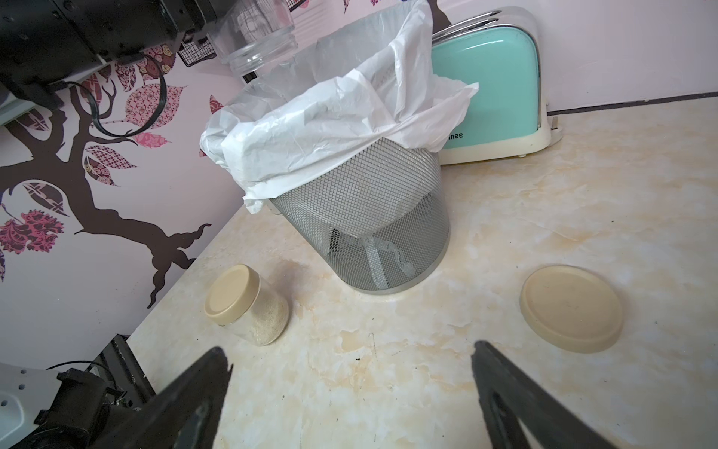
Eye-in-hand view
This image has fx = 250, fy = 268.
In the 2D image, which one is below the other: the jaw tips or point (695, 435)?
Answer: Point (695, 435) appears below the jaw tips in the 2D image.
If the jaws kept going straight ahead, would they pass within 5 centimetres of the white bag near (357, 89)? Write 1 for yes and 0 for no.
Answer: 0
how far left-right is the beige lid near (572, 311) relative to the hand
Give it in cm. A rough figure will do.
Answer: Approximately 23 centimetres right.
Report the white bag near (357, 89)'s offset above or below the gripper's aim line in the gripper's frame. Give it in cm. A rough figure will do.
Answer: The up/down move of the end effector in its own frame that lines it up with the white bag near (357, 89) is 8 centimetres up.
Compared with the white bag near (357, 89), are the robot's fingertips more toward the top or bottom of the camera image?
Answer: The robot's fingertips are nearer the bottom of the camera image than the white bag near (357, 89).
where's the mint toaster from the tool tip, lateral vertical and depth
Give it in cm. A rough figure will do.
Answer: 19 centimetres right, 12 centimetres up and 36 centimetres forward from the fingertips.
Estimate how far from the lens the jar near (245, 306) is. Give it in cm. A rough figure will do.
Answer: About 36 centimetres.
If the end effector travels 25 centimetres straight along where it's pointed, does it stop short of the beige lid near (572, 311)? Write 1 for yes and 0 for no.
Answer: 0
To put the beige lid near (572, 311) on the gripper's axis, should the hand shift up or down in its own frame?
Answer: For pointing at the beige lid near (572, 311), the required vertical shift in the end effector's frame is down.
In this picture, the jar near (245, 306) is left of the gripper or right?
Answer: Left, judging by the image.
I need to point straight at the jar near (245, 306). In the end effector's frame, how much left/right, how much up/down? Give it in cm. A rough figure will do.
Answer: In the gripper's frame, pointing the fingers straight at the jar near (245, 306) calls for a shift of 15 centimetres left and 18 centimetres down.
